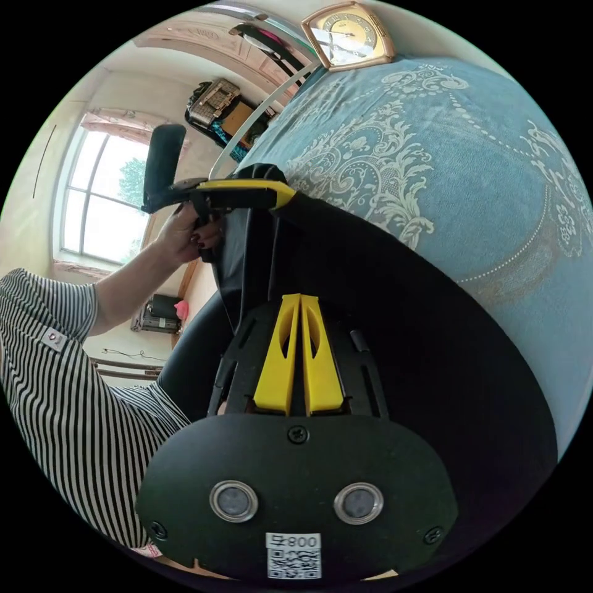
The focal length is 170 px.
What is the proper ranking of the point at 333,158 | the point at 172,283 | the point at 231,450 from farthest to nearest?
the point at 172,283 → the point at 333,158 → the point at 231,450

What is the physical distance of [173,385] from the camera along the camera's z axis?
0.343 metres

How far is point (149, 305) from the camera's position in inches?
116.07

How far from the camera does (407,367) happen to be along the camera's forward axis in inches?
6.06

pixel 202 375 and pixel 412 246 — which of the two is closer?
pixel 412 246

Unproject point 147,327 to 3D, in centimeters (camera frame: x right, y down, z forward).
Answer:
(-346.3, 58.3, 305.1)

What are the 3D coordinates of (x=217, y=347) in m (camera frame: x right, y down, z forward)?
(-0.188, 0.106, 0.367)

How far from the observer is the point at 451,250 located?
0.138m

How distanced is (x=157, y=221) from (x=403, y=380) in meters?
3.835

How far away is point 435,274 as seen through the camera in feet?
0.484

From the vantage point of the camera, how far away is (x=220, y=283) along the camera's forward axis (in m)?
0.391

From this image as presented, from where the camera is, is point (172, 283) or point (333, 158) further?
point (172, 283)

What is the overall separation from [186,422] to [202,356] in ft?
0.583

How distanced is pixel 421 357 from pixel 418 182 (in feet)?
0.723

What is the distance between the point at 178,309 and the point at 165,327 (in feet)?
2.484

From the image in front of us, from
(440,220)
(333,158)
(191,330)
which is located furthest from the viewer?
(191,330)

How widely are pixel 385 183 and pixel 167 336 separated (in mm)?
4745

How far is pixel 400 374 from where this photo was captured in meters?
0.157

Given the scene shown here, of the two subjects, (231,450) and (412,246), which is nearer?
(231,450)

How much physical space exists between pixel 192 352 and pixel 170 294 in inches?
159.38

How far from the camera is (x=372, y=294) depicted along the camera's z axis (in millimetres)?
177

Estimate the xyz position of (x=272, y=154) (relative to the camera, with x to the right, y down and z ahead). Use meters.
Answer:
(-0.090, -0.500, 0.463)

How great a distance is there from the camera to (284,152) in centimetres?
41.4
